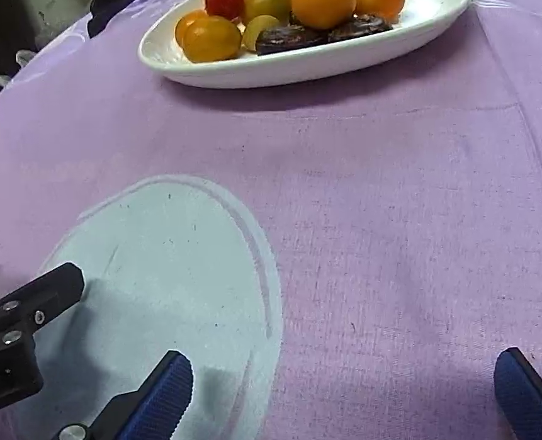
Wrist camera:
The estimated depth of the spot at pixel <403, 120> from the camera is 183mm.
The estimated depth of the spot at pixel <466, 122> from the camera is 170mm.
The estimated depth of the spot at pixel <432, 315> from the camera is 117mm.
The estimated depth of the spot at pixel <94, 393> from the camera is 136mm.
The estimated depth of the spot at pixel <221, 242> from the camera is 165mm.
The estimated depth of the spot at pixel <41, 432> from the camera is 130mm.
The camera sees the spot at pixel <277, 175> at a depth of 181mm.
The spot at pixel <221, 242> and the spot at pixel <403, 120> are 107mm apart.
